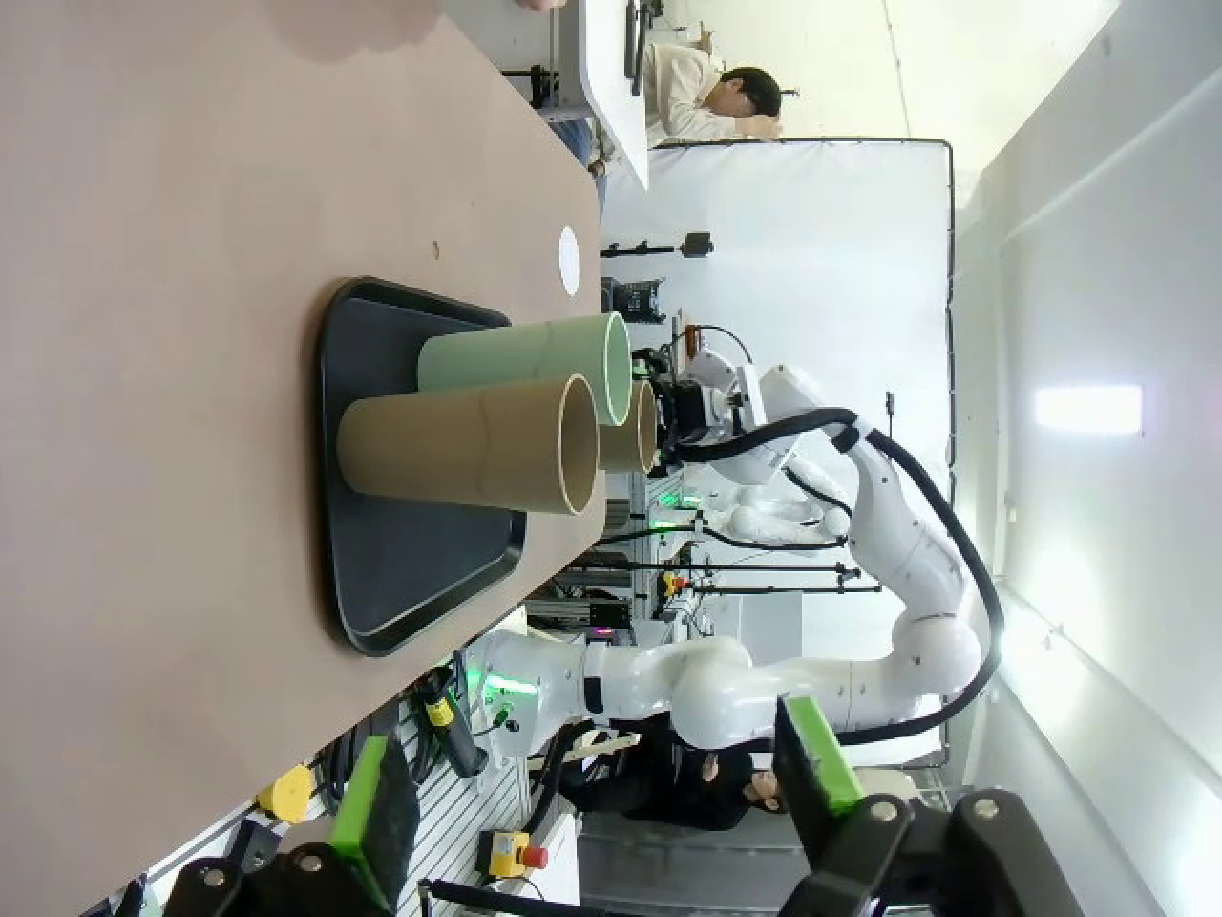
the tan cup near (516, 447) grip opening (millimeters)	69
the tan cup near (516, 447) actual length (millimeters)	168
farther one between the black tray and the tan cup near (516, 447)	black tray
